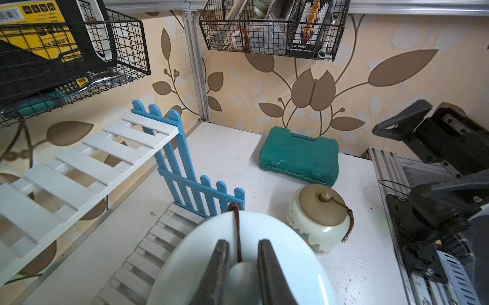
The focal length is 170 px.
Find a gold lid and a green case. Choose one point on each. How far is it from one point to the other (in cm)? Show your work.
Gold lid: pixel (321, 209), depth ≈ 35.1 cm
Green case: pixel (303, 157), depth ≈ 54.1 cm
Gap across the image ≈ 9.8 cm
Depth gap = 54.1 − 35.1 = 19.0 cm
Distance = √(gap across the image² + depth gap²) = √(9.8² + 19.0²) = 21.4 cm
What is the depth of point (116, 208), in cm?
48.2
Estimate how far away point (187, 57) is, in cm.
66.6
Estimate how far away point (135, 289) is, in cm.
33.6
